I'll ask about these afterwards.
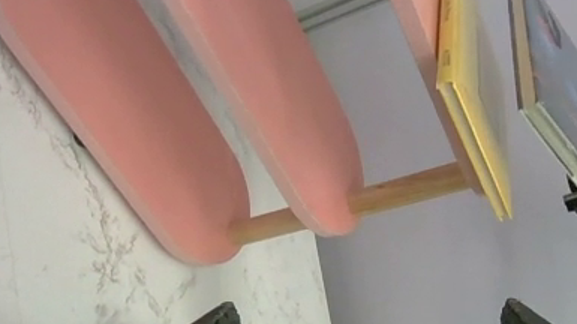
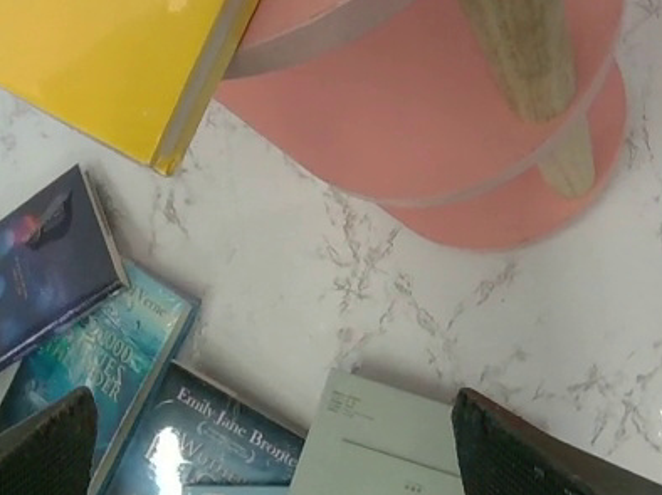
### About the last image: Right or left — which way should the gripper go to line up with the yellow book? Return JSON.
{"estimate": "left"}

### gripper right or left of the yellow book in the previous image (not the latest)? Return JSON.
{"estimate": "left"}

